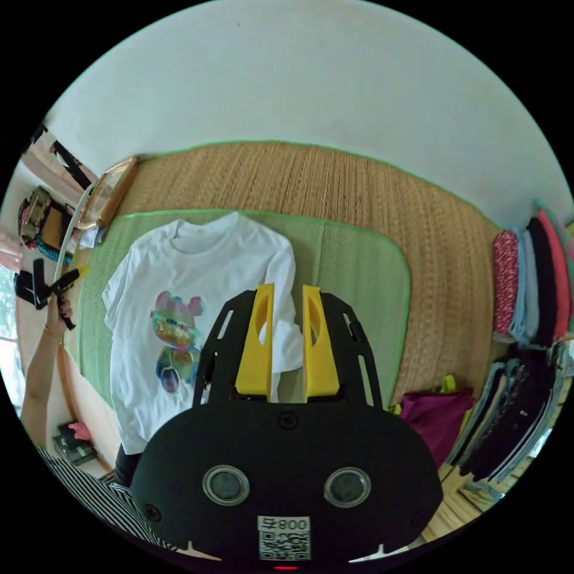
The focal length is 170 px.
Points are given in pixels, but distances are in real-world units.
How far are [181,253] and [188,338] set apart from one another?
0.26 meters

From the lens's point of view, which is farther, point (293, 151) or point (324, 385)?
point (293, 151)

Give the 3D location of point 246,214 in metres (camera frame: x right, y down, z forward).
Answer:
(-0.125, -0.227, 0.453)

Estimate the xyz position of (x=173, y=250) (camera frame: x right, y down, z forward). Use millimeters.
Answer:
(-365, -133, 449)

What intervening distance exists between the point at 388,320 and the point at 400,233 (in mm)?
264

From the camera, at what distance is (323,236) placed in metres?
0.43

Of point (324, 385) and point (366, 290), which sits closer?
point (324, 385)

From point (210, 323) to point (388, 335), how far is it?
468mm

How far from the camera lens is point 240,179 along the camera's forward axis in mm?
477

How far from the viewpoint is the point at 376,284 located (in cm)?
40.5

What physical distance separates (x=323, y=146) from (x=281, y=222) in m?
0.39

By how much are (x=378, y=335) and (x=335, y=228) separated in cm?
30.6

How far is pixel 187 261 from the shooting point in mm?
444

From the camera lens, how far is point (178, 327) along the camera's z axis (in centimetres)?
41.7

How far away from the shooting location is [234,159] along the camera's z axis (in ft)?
1.61

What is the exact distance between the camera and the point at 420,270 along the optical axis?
1.329 feet

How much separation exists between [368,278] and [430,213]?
386 mm

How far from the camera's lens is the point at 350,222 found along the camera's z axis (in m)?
0.44

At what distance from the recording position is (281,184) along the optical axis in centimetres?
46.6

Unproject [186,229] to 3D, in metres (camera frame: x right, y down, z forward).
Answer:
(-0.328, -0.201, 0.455)
